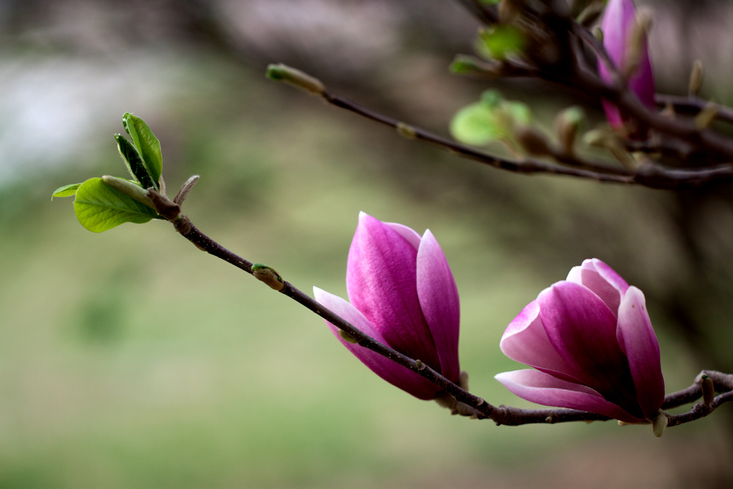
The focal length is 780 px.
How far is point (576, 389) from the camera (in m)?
0.290
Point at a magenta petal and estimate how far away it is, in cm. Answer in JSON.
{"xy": [389, 287], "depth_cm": 29.3}
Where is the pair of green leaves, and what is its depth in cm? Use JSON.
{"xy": [120, 191], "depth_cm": 24.9}
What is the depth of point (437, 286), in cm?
29.5
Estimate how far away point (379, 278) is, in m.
0.293
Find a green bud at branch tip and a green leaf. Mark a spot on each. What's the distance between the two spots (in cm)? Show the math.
Green bud at branch tip: pixel (295, 79), depth ~ 34.3 cm
Green leaf: pixel (108, 207), depth ~ 25.2 cm
Offset in the image plane ~ 8.0 cm
Depth offset = 34.3 - 25.2 = 9.1 cm
Total distance = sqrt(offset in the image plane**2 + depth offset**2) = sqrt(8.0**2 + 9.1**2) = 12.1 cm
